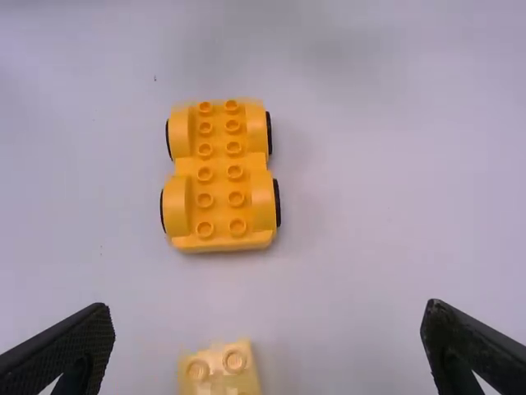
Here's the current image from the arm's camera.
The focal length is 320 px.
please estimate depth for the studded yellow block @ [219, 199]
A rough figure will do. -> Maybe 17 cm.
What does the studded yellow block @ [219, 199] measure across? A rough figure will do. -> It's about 5 cm across.
